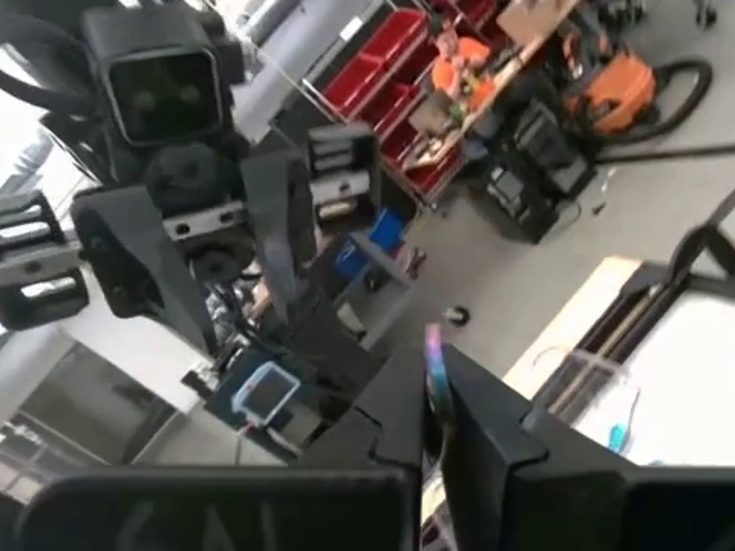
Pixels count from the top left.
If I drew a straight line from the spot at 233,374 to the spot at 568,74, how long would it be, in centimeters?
Looks like 257.8 centimeters.
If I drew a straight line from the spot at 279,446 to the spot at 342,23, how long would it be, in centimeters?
Looks like 347.2 centimeters.
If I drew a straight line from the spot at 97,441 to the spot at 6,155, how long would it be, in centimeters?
Looks like 245.5 centimeters.
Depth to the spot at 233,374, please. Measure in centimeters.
Estimated at 257.6 centimeters.
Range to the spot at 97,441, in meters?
4.321 meters or so.
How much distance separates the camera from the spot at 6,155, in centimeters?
The depth is 343.0 centimeters.
